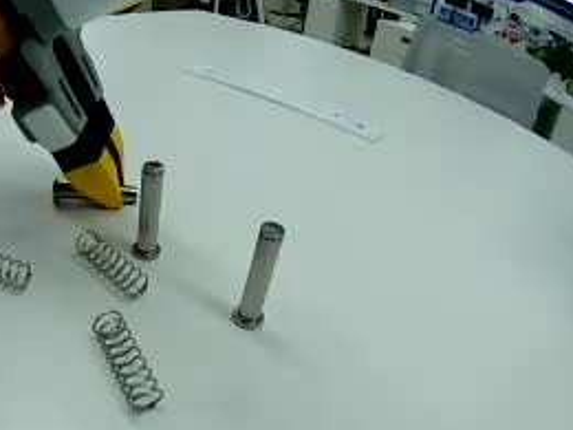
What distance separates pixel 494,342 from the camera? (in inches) 11
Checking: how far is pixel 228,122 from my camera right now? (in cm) 49
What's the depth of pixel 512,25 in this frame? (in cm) 596
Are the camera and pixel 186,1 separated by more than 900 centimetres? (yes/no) No
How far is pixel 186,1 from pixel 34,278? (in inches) 171
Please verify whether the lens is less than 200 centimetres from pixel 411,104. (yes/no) Yes
